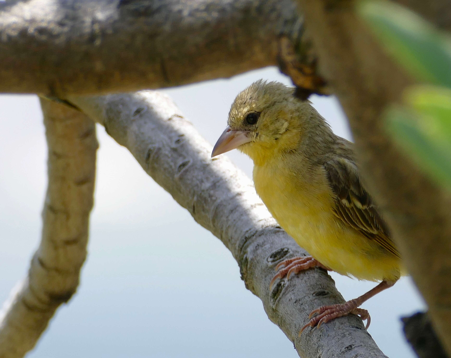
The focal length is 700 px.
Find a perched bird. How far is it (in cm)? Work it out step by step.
Location: (312, 192)
Opposite edges: (249, 87), (368, 325)
Apparent size = sqrt((368 - 249)^2 + (325 - 87)^2) = 266 px
Real size: about 9.4 cm
Depth = focal length * real size / apparent size = 700 * 9.4 / 266 = 24.7 cm
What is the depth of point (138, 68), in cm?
15.2
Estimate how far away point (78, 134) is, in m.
0.300
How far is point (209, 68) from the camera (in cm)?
15.1
